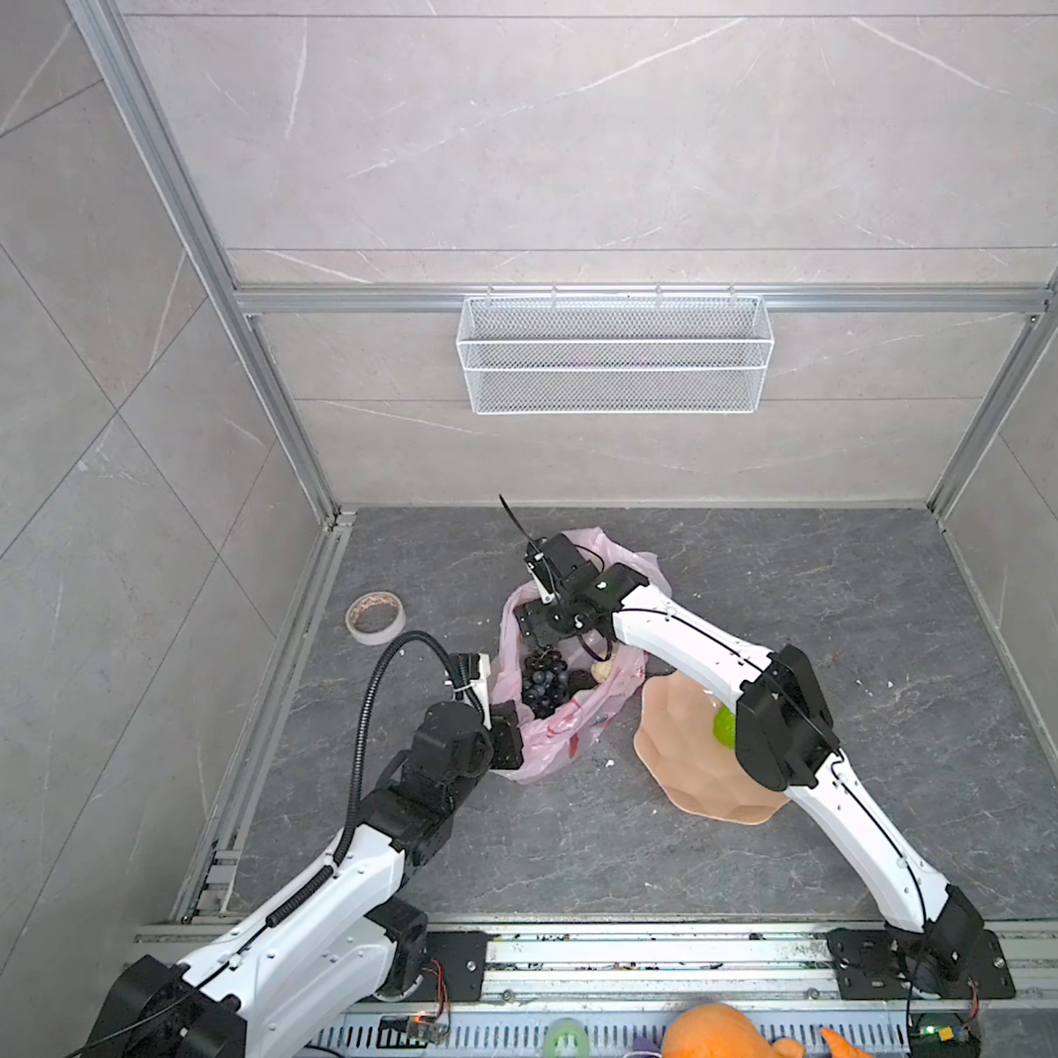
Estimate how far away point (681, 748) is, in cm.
91.8
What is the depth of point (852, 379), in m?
1.058
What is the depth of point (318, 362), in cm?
102.2
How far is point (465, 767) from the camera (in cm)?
67.1
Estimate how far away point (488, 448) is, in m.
1.167
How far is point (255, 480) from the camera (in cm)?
103.1
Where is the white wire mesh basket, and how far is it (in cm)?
(525, 361), 95.5 cm
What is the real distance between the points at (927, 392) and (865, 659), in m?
0.462
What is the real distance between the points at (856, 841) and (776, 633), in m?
0.435
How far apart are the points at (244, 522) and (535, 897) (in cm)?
70.3
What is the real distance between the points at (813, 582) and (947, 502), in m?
0.352
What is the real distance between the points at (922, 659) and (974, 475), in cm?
38.9
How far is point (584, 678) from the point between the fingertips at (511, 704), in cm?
13.6
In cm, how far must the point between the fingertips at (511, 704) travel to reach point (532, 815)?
15.5
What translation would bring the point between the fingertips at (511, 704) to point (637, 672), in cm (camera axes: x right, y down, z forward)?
16.9, -3.8, 2.9
